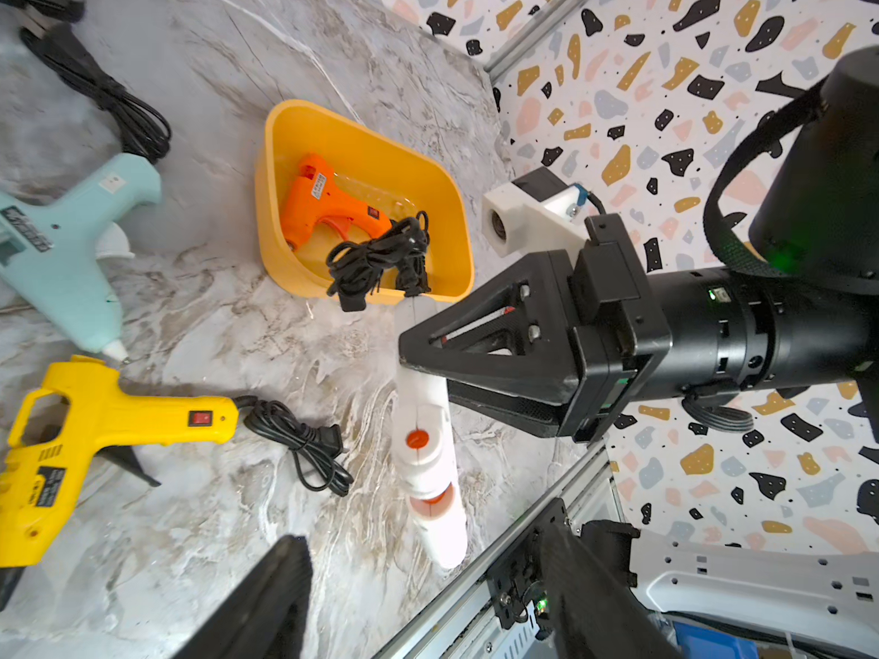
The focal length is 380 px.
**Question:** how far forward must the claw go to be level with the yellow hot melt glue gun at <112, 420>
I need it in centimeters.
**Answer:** about 12.4 centimetres

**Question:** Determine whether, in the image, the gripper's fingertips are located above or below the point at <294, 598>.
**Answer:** above

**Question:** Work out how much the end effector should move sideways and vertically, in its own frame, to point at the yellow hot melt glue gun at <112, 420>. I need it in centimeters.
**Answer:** 19.5 centimetres left and 6.0 centimetres down

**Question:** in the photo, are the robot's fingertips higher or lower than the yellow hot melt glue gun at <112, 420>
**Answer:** lower

